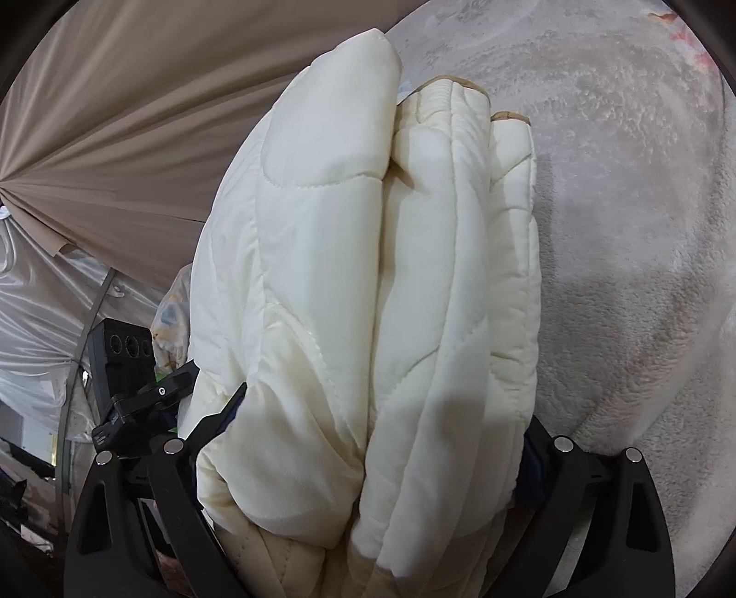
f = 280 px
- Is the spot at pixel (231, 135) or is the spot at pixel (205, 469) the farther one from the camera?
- the spot at pixel (231, 135)
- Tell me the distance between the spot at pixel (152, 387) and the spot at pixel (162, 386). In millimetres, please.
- around 9 millimeters
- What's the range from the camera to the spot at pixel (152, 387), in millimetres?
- around 150 millimeters
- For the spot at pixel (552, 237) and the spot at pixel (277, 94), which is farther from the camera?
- the spot at pixel (277, 94)
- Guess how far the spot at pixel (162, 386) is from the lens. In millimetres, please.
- around 152 millimeters
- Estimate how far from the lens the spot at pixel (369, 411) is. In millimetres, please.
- around 75 millimeters
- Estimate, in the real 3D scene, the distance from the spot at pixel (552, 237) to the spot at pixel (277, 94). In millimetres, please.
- around 538 millimeters
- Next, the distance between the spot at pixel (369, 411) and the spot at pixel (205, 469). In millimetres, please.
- around 53 millimeters
